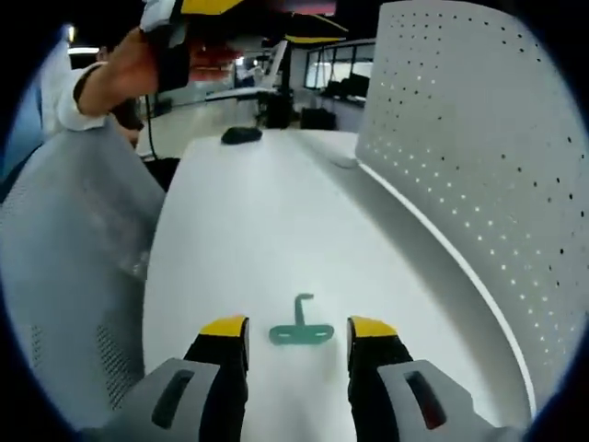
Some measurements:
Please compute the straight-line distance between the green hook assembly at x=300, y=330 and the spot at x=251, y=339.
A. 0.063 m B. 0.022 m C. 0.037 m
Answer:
C
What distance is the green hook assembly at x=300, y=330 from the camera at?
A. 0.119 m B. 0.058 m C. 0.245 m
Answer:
A
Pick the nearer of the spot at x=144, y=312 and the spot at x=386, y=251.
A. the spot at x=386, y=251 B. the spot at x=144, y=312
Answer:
B
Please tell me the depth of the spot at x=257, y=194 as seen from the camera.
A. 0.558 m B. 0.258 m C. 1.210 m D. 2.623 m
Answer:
B
